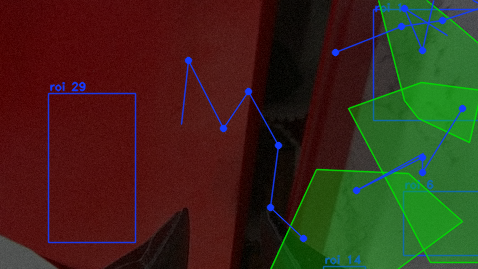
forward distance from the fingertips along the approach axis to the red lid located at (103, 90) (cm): 8
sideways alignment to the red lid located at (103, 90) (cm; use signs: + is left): +7
